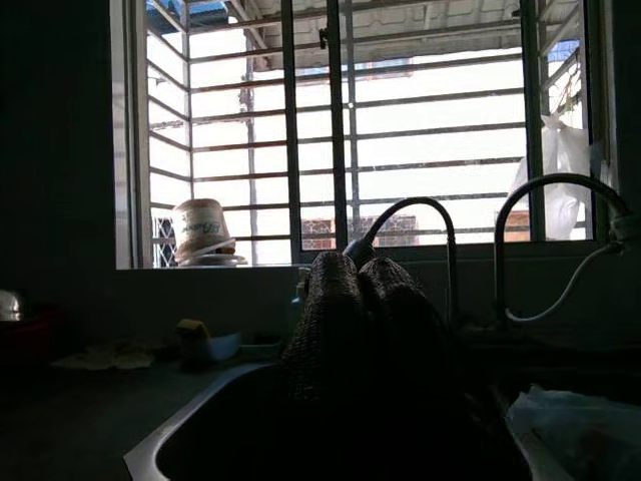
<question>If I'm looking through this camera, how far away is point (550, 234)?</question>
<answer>894 mm</answer>
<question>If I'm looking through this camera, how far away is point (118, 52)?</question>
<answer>1014 mm</answer>
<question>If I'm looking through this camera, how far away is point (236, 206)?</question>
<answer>1251 mm</answer>
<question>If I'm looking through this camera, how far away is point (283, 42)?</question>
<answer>1016 mm</answer>
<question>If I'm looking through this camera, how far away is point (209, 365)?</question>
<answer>803 mm</answer>
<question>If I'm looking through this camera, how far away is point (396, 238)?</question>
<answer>945 mm</answer>
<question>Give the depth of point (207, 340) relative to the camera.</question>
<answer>807 mm</answer>
